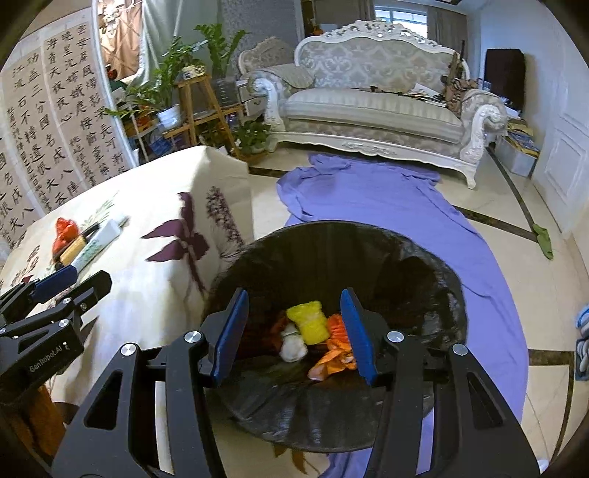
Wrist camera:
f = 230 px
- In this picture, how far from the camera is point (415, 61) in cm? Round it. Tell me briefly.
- Along the camera's viewing axis, point (415, 61) is 128 centimeters out.
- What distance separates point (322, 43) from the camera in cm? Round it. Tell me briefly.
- Along the camera's viewing axis, point (322, 43) is 154 centimeters out.
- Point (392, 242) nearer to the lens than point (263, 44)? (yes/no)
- yes
